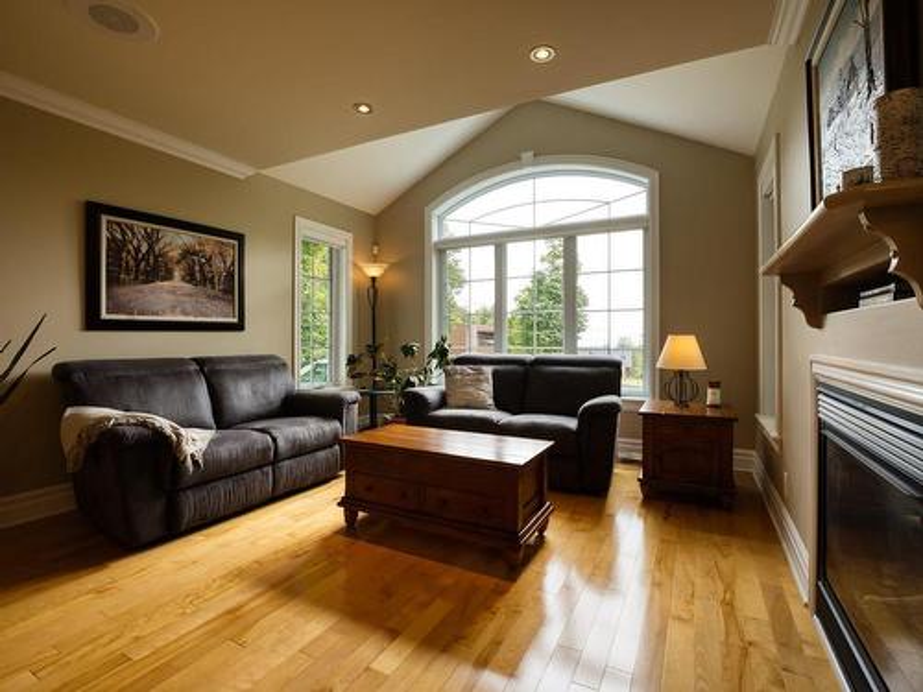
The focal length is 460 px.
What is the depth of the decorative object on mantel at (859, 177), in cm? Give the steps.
Endpoints: (840, 180), (874, 172)
Real span ≈ 8.0 cm
Span in pixels = √((874 − 840)² + (180 − 172)²) = 35 px
Depth = focal length × real span ÷ span in pixels = 460 × 8.0 ÷ 35 = 105.1 cm
